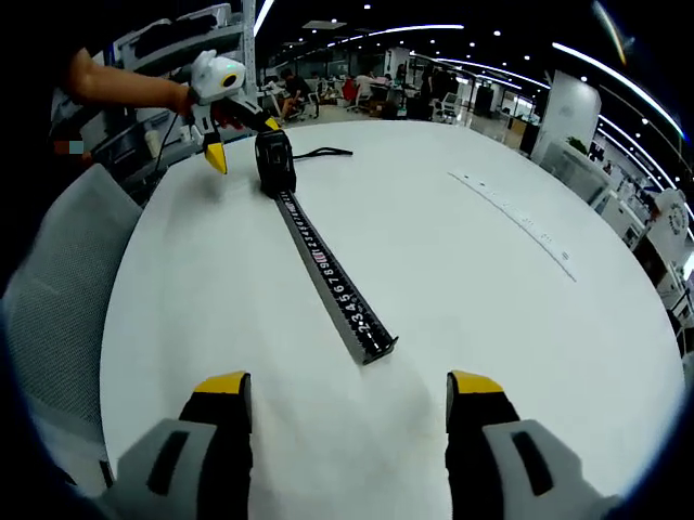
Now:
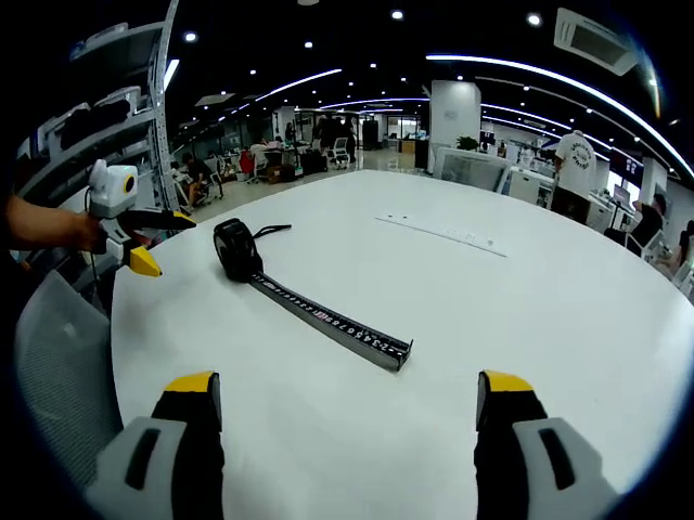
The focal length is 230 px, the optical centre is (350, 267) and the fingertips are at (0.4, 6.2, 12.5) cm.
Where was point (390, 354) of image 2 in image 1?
[364, 340]
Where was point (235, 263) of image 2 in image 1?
[266, 175]
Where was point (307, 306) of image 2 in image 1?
[312, 241]
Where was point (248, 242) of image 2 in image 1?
[284, 155]
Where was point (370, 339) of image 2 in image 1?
[353, 309]
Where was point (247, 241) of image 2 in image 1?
[282, 154]
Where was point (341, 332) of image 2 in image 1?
[327, 286]
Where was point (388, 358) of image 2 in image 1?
[361, 344]
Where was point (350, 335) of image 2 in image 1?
[334, 294]
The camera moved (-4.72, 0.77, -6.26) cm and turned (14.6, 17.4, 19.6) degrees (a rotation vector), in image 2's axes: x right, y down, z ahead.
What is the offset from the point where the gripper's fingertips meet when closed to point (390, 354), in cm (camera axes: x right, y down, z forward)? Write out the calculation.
Match in image 1: (364, 340)
Lens distortion: small
Corrected for the turn = (364, 340) rotated by (-14.6, -17.4, -19.6) degrees = (330, 414)
Disparity in x = 330 - 390 = -60 px
Pixels from centre = 330 - 350 = -20 px
Depth = (focal length * move right - pixels from centre * move ahead) / disparity = (230 * (-4.72) - (-20) * (-6.26)) / (-60) = (-1085.6 - 125.2) / (-60) = -1210.8 / (-60) = 20.2 cm
Right of the camera ≈ 3.7 cm
Down from the camera ≈ 8.2 cm
From the fingertips = (right, down, depth) - fingertips = (3.7, 8.2, 20.2) - (0.4, 6.2, 12.5) = (3.3, 2.0, 7.7) cm
If I closed now, would that point be between the fingertips? no
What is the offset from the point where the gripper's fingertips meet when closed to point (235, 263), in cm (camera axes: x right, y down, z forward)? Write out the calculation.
Match in image 1: (266, 175)
Lens distortion: small
Corrected for the turn = (266, 175) rotated by (-14.6, -17.4, -19.6) degrees = (161, 276)
Disparity in x = 161 - 235 = -74 px
Pixels from centre = 161 - 350 = -189 px
Depth = (focal length * move right - pixels from centre * move ahead) / disparity = (230 * (-4.72) - (-189) * (-6.26)) / (-74) = (-1085.6 - 1183.14) / (-74) = -2268.74 / (-74) = 30.7 cm
Right of the camera ≈ -16.7 cm
Down from the camera ≈ -0.5 cm
From the fingertips = (right, down, depth) - fingertips = (-16.7, -0.5, 30.7) - (0.4, 6.2, 12.5) = (-17.1, -6.7, 18.2) cm
If I closed now, would that point be between the fingertips? no
